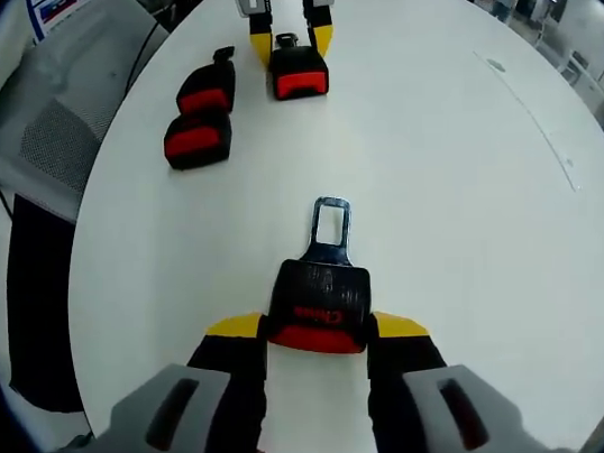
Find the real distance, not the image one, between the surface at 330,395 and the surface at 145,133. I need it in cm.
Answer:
They're about 27.4 cm apart.
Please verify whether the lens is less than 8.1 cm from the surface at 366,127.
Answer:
no
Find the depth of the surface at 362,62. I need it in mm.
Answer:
It's about 229 mm away.
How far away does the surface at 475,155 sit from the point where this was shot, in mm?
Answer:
171 mm from the camera.
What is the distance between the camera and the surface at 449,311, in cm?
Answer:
Roughly 12.3 cm from the viewpoint.
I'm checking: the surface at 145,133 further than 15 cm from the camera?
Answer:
yes
